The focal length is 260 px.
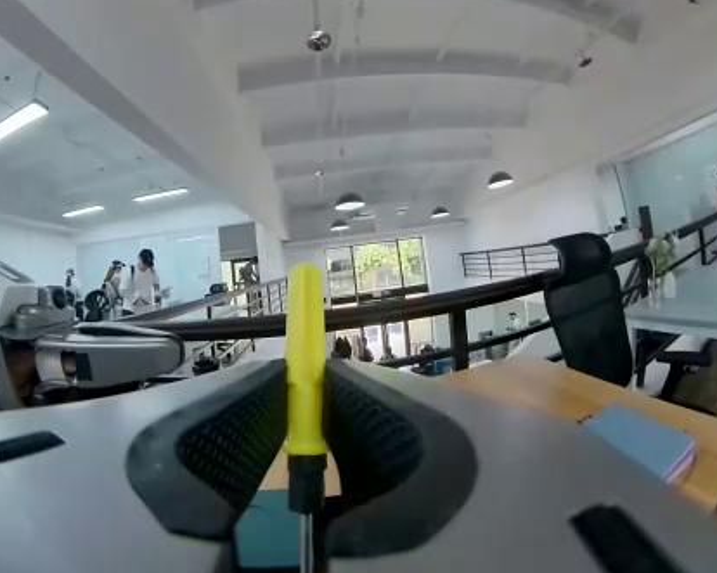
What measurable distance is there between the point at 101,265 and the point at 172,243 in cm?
191.2

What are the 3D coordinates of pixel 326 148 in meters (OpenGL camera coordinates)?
(-0.580, 2.792, -4.755)

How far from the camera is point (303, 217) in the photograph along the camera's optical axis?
695.5 cm

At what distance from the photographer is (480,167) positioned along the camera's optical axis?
636.2 centimetres

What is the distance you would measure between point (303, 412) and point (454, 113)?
5.83 meters

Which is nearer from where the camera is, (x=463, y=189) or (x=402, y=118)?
(x=402, y=118)

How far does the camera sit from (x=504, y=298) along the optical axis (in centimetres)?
108.0

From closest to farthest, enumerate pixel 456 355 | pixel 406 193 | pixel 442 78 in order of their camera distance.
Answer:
pixel 456 355 < pixel 442 78 < pixel 406 193

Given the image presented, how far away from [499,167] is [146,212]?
8.48 metres

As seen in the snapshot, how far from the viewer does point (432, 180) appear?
22.582 feet

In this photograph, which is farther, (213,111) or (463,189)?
(463,189)

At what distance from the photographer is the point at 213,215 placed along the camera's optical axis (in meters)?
4.89

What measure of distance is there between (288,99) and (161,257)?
4204 millimetres

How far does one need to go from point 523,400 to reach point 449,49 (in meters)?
4.12

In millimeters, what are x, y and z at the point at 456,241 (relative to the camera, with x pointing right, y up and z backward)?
(2896, 1244, -7566)

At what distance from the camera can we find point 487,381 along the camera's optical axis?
2.718ft

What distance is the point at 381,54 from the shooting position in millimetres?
2665

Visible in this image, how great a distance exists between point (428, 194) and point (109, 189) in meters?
8.46

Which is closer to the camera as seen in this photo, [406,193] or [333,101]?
[333,101]

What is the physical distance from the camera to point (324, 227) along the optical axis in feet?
23.24

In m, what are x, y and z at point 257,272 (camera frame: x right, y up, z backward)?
(-2.089, 0.246, -5.146)

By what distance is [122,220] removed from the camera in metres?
4.31

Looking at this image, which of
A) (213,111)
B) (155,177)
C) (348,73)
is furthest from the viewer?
(155,177)
